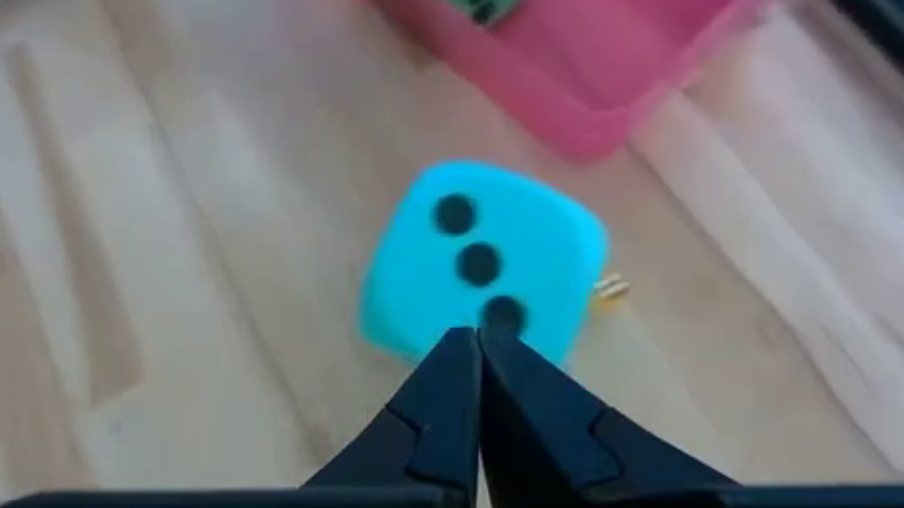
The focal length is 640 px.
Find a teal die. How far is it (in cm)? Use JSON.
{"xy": [493, 250], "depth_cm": 23.6}
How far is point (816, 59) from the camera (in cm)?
33.0
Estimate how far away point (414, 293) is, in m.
0.234
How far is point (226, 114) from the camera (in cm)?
36.3
